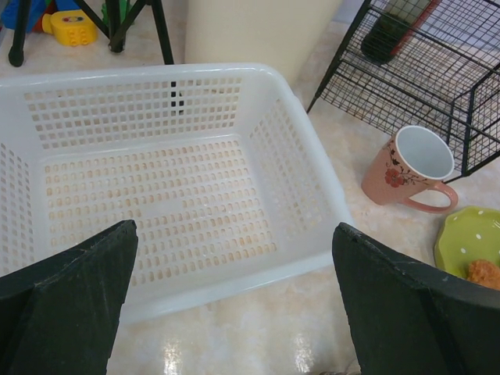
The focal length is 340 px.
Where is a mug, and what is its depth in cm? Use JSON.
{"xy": [406, 167], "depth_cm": 40.3}
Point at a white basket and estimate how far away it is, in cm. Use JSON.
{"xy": [130, 74], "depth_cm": 37.2}
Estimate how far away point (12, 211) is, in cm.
33.2
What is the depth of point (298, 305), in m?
0.397
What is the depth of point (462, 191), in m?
0.541
